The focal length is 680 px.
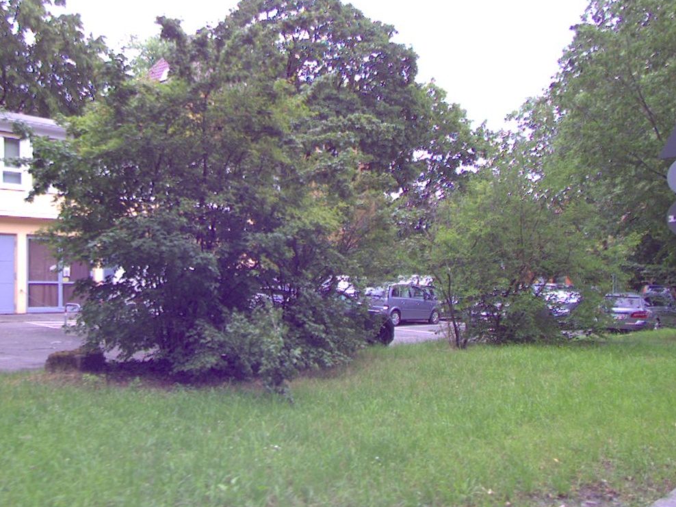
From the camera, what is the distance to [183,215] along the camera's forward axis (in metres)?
10.1

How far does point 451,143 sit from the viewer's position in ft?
176

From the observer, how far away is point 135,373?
377 inches

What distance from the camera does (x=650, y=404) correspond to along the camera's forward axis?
27.4 feet

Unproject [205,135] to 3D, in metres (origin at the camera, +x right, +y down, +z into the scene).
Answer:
(-1.85, -1.60, 9.38)

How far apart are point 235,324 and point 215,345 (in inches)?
38.5

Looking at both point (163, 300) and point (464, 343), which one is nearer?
point (163, 300)

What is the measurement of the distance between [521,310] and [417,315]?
11.4 metres

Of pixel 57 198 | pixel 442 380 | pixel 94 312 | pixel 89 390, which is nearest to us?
pixel 89 390

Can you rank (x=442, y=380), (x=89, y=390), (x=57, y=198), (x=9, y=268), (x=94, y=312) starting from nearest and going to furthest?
(x=89, y=390) < (x=94, y=312) < (x=442, y=380) < (x=57, y=198) < (x=9, y=268)

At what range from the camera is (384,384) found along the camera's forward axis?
885 centimetres

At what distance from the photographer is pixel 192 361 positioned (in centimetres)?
904

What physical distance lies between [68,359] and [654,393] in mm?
7800

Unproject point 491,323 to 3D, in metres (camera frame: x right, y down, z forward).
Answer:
(3.49, 1.59, 16.77)

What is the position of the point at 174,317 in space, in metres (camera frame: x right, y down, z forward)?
(-2.35, 0.89, 9.51)

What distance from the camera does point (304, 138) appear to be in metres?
11.4

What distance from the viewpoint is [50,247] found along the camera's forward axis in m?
10.3

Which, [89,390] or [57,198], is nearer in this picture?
[89,390]

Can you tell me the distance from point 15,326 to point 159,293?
1331 cm

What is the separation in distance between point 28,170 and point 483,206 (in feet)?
29.2

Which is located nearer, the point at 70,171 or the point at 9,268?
the point at 70,171

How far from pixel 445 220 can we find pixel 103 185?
27.7 feet

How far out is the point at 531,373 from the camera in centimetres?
1042
